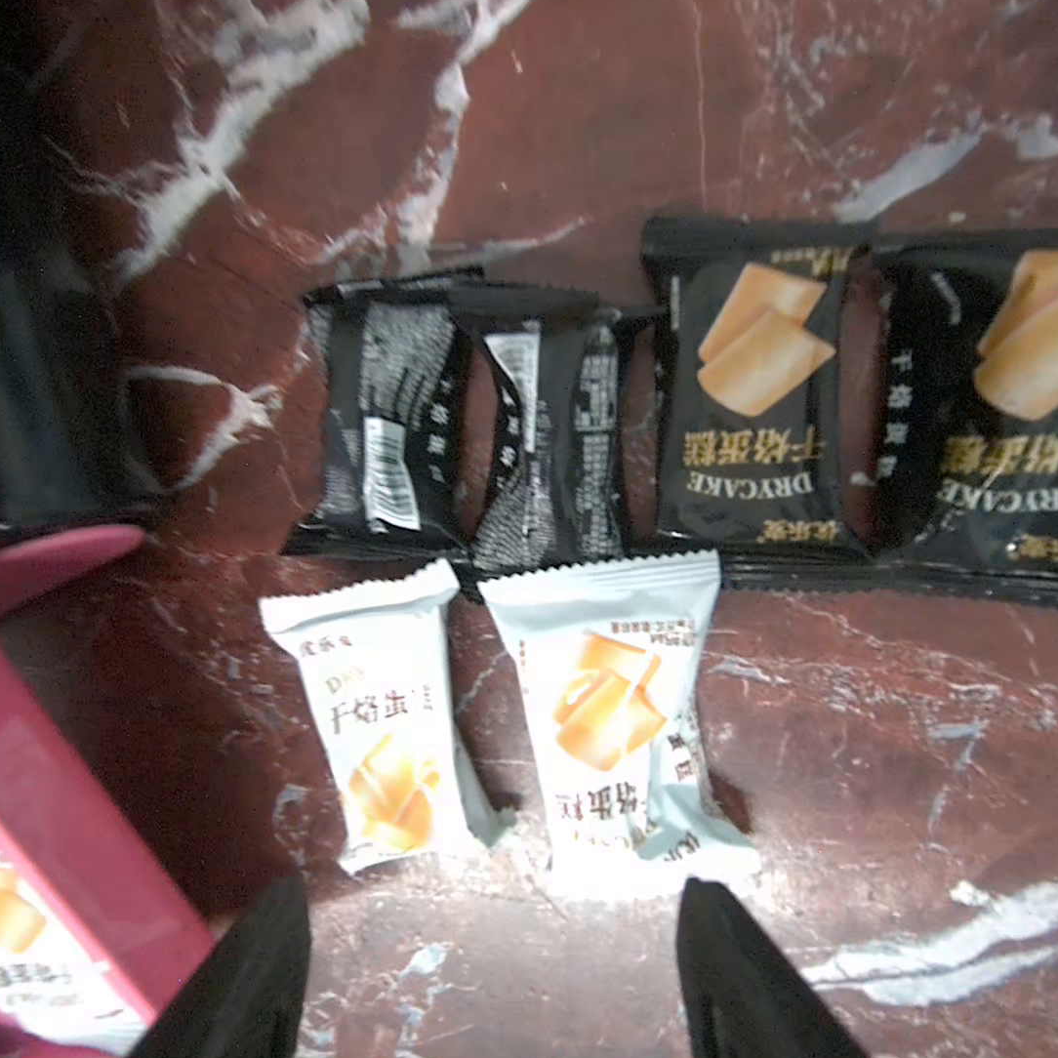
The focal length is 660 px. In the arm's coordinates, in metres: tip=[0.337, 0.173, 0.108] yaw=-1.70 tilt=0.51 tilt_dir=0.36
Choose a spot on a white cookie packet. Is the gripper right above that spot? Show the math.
White cookie packet: pixel (599, 628)
Where the gripper would land: (565, 754)
Gap right in the image: about 0.008 m
Gap up in the image: about 0.030 m
Image right, in the arm's axes = (cos(yaw), sin(yaw)) = (cos(-1.70), sin(-1.70)) = (-0.129, -0.992)
Image up, in the arm's axes = (-sin(yaw), cos(yaw)) = (0.992, -0.129)
Move = gap right * image right + gap up * image up = 0.008 * (-0.129, -0.992) + 0.030 * (0.992, -0.129) = (0.029, -0.012) m
New position = tip + move = (0.337, 0.173) + (0.029, -0.012) = (0.366, 0.161) m
Length of the move = sqrt(0.029^2 + (-0.012)^2) = 0.031 m
Lined up (within 0.02 m)? 0.031 >= 0.02, so no
